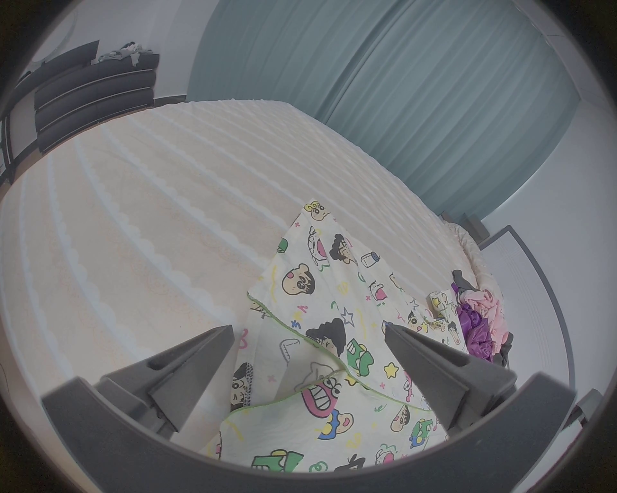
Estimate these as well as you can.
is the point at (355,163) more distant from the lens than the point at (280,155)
Yes
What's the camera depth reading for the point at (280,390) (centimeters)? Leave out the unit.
12.4
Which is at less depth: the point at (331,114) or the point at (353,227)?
point at (353,227)
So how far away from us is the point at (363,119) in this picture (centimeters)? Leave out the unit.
104.3
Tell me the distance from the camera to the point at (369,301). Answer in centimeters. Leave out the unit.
23.8
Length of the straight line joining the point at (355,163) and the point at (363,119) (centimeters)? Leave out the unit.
75.4
